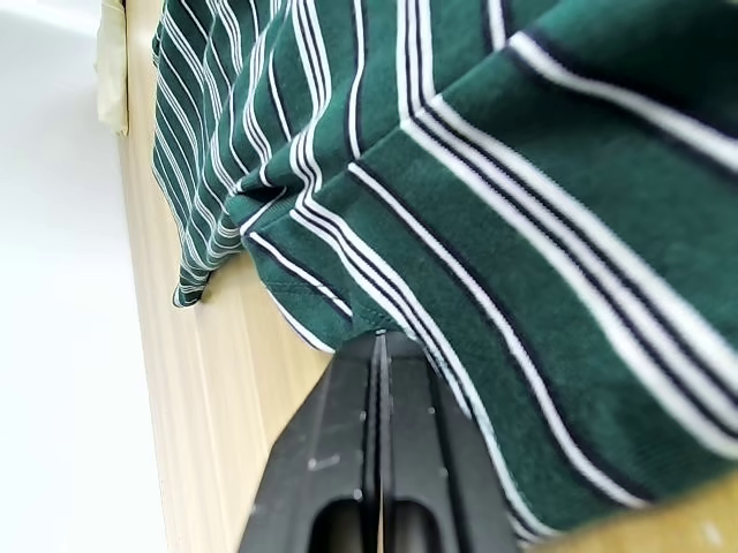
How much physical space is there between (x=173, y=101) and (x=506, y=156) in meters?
0.254

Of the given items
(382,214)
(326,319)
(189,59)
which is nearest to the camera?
(382,214)

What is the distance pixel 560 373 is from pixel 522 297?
0.053ft

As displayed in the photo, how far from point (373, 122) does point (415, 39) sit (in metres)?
0.018

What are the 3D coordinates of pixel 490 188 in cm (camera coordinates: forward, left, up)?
(6.7, -2.2, 2.1)

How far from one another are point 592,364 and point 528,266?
21 millimetres

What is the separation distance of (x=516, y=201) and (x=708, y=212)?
1.09 inches

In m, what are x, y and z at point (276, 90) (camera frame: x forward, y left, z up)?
(0.121, 0.034, 0.073)

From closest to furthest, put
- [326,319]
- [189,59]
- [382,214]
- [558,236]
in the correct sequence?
[558,236], [382,214], [326,319], [189,59]

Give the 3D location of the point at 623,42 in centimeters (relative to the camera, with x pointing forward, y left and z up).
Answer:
(4.8, -3.5, 3.6)

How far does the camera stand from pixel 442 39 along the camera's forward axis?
0.227 ft

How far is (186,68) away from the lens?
0.211 meters

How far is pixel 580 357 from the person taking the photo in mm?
66

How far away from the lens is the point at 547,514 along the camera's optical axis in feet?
0.237

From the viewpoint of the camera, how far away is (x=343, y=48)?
0.092 meters

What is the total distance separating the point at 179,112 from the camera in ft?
0.765

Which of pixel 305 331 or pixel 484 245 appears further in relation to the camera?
pixel 305 331

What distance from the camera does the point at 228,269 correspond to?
0.218 m

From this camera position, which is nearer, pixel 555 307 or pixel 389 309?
pixel 555 307

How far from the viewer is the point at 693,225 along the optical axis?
5.4cm

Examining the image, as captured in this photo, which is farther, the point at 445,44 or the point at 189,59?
the point at 189,59

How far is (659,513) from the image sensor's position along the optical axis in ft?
0.208

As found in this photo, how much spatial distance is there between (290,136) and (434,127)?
0.072m
